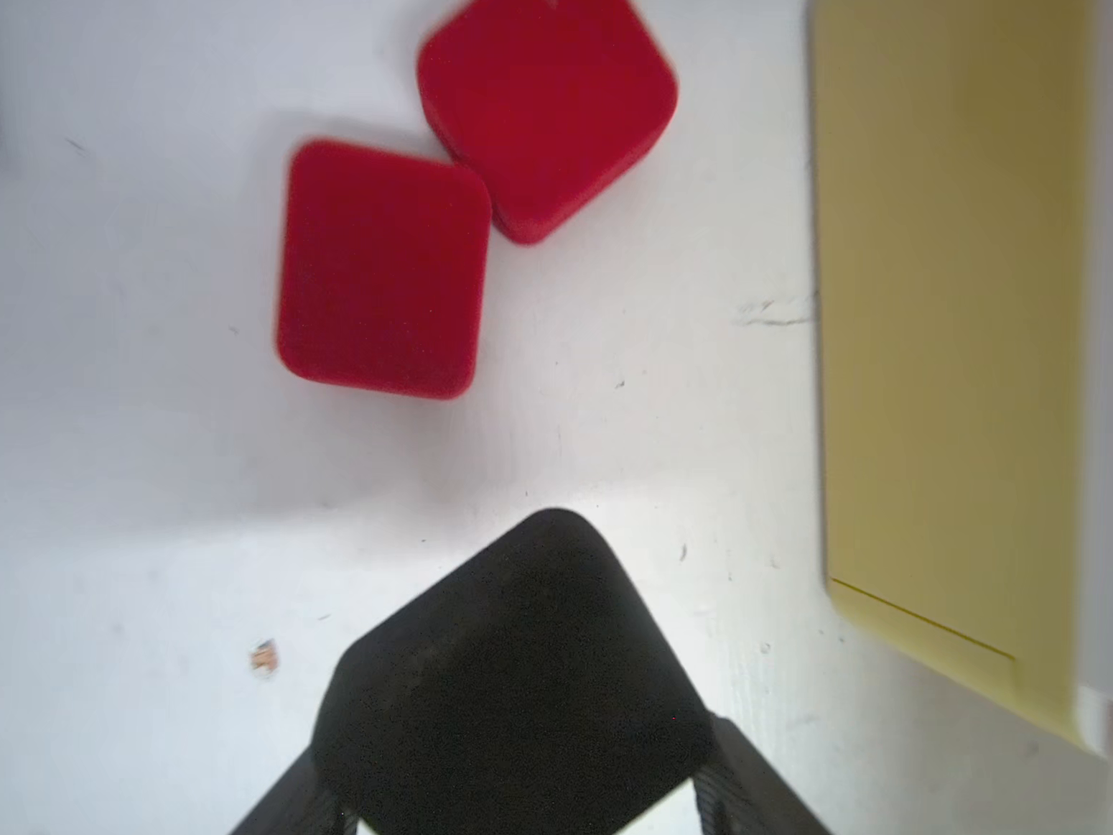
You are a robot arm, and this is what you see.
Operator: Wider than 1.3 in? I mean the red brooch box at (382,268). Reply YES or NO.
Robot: YES
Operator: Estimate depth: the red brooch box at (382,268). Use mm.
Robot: 132 mm
